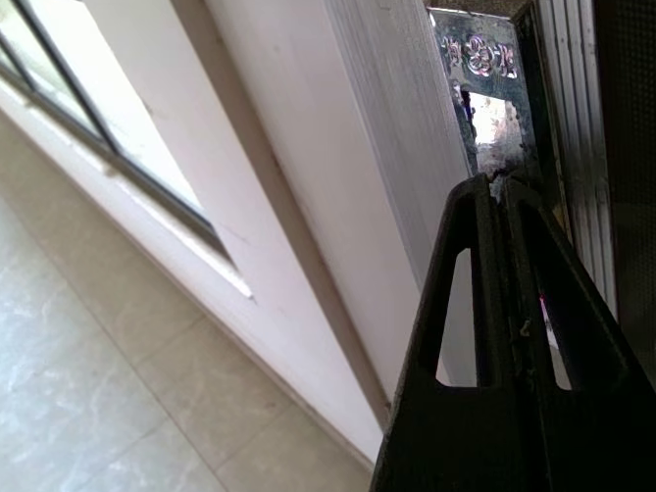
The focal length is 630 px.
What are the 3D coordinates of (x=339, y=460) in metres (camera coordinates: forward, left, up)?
(1.675, -0.040, -0.549)

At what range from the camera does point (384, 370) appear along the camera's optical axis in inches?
41.39

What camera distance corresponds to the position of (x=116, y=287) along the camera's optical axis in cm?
260.3

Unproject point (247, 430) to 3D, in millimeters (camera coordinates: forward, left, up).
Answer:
(1882, 212, -519)

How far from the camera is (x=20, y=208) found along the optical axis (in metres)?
3.285

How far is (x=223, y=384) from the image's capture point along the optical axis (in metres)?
2.046

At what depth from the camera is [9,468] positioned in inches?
85.17

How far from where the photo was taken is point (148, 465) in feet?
6.422

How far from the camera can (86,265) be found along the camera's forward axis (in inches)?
109.28

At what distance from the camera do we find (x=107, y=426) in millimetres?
2121

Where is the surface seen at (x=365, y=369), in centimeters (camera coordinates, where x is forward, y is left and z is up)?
(108.4, -6.8, -20.7)

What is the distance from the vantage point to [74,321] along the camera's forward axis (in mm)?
2555

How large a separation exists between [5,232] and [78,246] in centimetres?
50.3
